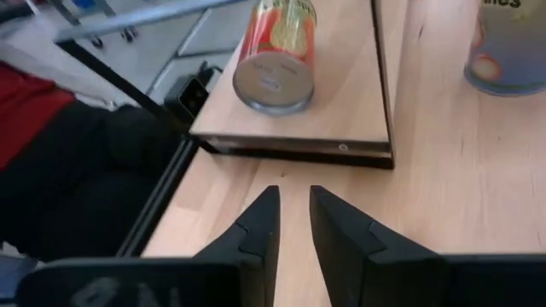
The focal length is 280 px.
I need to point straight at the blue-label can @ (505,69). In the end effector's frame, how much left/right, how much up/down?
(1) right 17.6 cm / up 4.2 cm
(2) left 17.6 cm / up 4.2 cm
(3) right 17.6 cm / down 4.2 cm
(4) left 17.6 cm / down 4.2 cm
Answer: (1)
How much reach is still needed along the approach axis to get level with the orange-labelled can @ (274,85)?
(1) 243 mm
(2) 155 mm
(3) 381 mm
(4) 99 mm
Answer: (2)
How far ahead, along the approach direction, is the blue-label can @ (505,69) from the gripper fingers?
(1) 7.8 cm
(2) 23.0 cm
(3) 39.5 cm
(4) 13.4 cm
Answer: (4)
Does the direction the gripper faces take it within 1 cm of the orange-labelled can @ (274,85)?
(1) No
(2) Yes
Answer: (1)
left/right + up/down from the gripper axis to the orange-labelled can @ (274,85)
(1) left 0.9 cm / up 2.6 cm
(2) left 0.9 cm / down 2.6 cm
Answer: (1)
